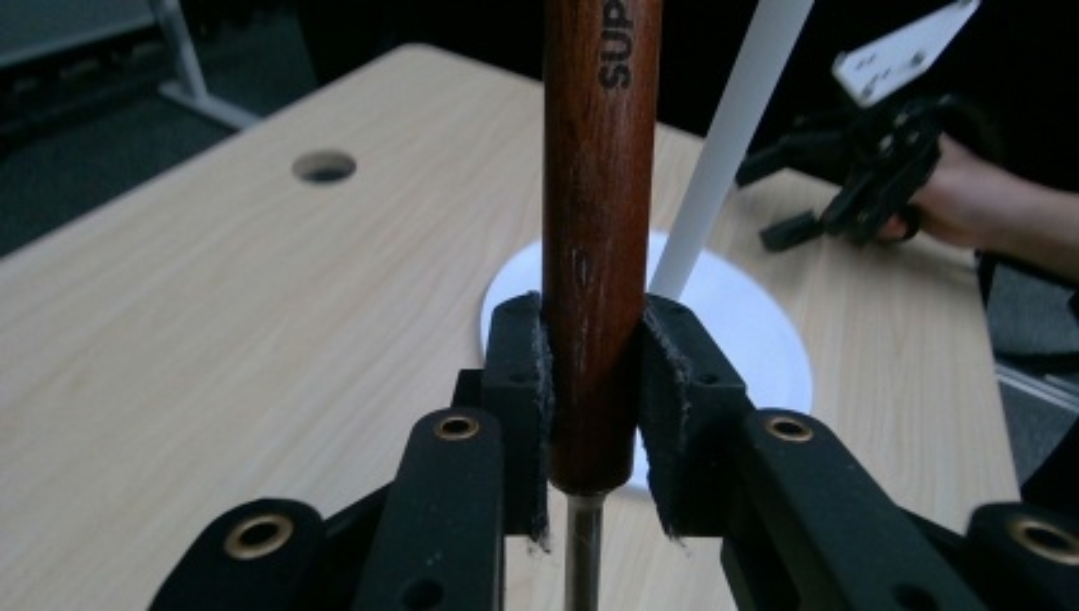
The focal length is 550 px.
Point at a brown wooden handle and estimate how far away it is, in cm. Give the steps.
Pixel: (601, 59)
Opposite edges: (545, 246), (644, 247)
Apparent span = sqrt((644 - 545)^2 + (247 - 246)^2) = 99 px
Actual span ≈ 1.6 cm
Depth = focal length * actual span / apparent span = 550 * 1.6 / 99 = 8.9 cm
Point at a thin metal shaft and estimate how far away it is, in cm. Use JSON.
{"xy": [586, 502], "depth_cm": 9.9}
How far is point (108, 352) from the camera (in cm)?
29.6
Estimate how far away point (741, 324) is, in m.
0.378
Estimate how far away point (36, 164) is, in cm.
141.6
